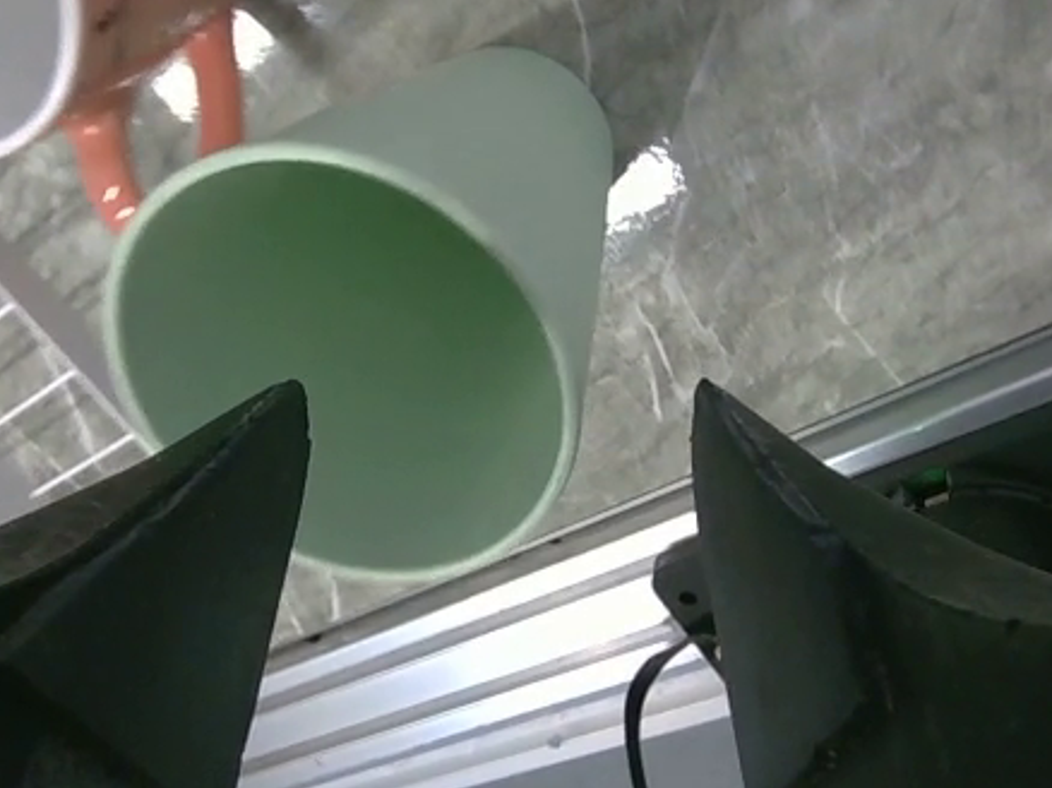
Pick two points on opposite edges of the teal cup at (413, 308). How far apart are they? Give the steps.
Physical size: about 8.5 cm
Edges: (108, 276), (590, 328)
Apparent size = sqrt((590 - 108)^2 + (328 - 276)^2) = 485 px
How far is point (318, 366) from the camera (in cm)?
21.0
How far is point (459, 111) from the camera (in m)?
0.179
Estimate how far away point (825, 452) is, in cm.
29.4
